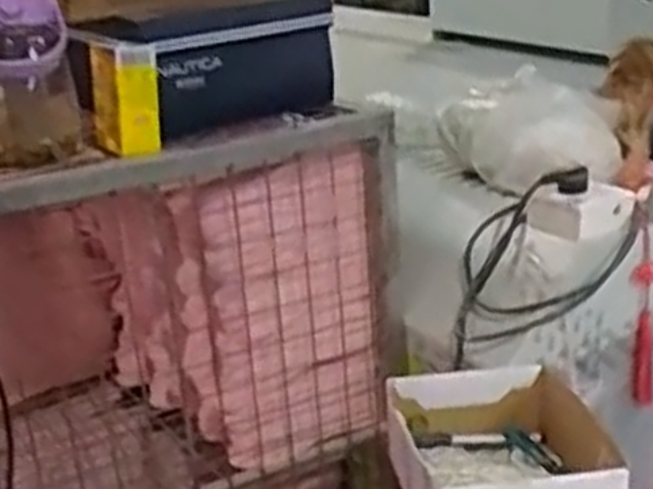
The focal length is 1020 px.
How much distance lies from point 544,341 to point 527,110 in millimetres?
369

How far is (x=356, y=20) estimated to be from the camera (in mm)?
2378

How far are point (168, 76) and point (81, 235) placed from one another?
0.32 metres

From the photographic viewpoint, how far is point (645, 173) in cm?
121.3

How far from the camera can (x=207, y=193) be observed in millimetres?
1080

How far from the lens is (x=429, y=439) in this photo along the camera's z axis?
1.08m

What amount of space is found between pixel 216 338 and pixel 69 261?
257mm

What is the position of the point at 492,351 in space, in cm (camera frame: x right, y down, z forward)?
(18.6, 12.0, 113.5)

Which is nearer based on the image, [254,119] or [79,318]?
[254,119]

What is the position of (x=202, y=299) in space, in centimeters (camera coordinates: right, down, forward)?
(-14.0, 6.2, 116.0)

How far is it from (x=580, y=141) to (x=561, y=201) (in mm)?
162

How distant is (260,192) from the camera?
1101mm

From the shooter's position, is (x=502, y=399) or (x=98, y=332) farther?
(x=98, y=332)

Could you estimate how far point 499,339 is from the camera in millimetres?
1132

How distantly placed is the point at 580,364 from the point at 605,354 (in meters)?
0.04

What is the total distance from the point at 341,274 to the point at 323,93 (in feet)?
0.70

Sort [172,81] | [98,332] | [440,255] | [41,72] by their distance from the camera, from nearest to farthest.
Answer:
[41,72] → [172,81] → [440,255] → [98,332]

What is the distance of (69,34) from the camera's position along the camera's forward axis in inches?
39.70

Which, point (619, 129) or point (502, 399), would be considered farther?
point (619, 129)

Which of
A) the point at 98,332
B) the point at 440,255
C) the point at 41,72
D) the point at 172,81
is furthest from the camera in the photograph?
the point at 98,332

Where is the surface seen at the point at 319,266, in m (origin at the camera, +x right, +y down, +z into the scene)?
(-0.008, 0.026, 1.168)

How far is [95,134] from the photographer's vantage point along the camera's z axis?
3.444ft

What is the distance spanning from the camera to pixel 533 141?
1278 mm
